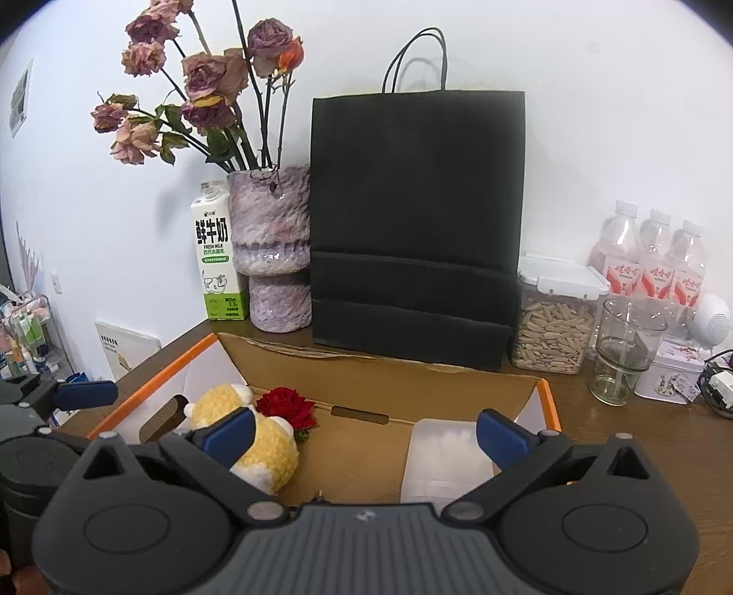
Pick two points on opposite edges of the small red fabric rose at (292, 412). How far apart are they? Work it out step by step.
Real span: about 5.5 cm
Opposite edges: (266, 393), (314, 427)
Apparent span = sqrt((314 - 266)^2 + (427 - 393)^2) = 59 px
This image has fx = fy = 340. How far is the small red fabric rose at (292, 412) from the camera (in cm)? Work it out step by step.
Distance from the camera = focal length * real span / apparent span = 340 * 5.5 / 59 = 31.7 cm
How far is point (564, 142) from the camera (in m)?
0.35
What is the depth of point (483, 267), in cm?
36.2
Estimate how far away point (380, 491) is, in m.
0.26
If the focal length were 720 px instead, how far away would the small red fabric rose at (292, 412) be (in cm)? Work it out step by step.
Distance from the camera = focal length * real span / apparent span = 720 * 5.5 / 59 = 67.1 cm
